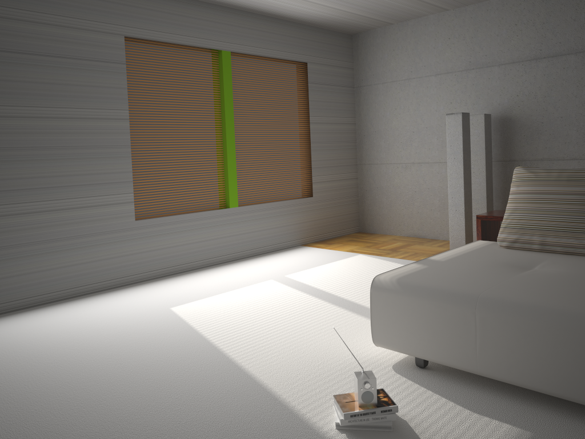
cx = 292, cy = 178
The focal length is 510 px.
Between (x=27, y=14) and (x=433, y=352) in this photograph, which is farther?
(x=27, y=14)

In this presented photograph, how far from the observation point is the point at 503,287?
2741 millimetres

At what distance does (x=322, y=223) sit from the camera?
7.48 m

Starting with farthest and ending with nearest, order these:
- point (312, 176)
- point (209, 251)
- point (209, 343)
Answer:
point (312, 176), point (209, 251), point (209, 343)

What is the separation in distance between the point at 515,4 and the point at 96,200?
5392 mm

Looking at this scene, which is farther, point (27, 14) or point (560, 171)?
point (27, 14)

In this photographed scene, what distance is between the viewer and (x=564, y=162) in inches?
234

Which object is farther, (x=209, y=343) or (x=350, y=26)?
(x=350, y=26)

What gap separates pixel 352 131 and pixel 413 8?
2098mm

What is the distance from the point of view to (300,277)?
209 inches

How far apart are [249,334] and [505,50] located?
15.9 ft

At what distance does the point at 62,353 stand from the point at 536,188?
3.58 meters

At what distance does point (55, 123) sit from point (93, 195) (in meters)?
0.77

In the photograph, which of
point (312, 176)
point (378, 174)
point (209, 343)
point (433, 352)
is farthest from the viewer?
point (378, 174)

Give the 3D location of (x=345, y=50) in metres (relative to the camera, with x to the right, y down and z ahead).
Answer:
(0.82, -2.00, 7.86)

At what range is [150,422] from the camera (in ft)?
8.18

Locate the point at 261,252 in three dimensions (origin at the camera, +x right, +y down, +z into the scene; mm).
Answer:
(-401, 968, 6625)

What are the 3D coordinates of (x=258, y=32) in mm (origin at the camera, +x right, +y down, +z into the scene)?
(-442, -1901, 6571)

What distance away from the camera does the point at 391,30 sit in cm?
748

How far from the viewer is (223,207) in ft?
20.5

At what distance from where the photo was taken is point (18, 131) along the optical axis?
4.53 m

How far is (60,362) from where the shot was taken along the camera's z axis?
10.8 feet

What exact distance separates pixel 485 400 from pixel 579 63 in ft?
15.2
